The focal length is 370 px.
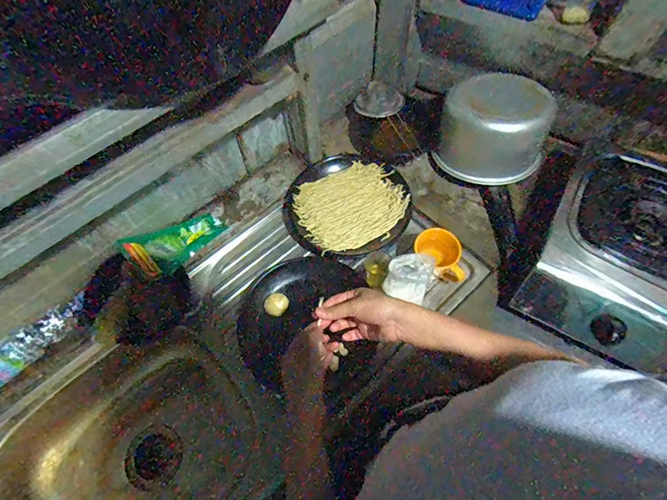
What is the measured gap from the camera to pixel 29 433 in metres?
0.676

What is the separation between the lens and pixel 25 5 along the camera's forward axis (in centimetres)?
54.5

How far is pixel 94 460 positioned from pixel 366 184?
77.2 cm

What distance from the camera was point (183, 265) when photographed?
712 millimetres

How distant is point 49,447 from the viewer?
2.246 feet

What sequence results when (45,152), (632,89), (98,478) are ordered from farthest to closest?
(98,478)
(45,152)
(632,89)

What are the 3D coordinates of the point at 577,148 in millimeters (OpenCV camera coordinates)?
(441, -184, 662)

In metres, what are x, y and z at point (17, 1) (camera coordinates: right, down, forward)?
(-0.465, -0.365, 0.539)

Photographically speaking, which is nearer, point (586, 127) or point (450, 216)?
point (586, 127)

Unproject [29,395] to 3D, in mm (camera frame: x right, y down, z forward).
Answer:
(-547, 261, 659)

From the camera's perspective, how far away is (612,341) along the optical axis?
592mm

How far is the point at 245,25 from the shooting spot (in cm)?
62.1

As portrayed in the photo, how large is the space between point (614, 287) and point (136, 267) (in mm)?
815

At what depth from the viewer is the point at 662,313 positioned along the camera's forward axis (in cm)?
54.6

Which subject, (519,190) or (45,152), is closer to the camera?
(45,152)

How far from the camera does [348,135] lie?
83.2 centimetres

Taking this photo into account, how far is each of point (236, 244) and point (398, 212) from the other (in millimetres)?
348

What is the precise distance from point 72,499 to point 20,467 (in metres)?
0.106

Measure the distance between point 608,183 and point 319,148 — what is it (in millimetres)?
557

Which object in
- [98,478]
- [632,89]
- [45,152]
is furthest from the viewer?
[98,478]

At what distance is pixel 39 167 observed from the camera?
616mm

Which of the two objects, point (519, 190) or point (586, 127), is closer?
point (586, 127)

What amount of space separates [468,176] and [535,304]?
0.290 meters
